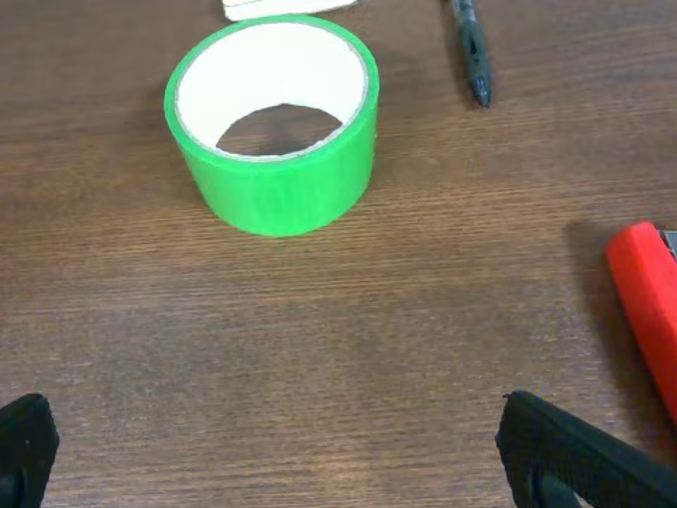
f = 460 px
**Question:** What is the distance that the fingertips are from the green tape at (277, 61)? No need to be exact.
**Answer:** About 18 centimetres.

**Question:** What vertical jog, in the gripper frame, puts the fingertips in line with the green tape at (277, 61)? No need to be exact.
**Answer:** Up: 6 centimetres.

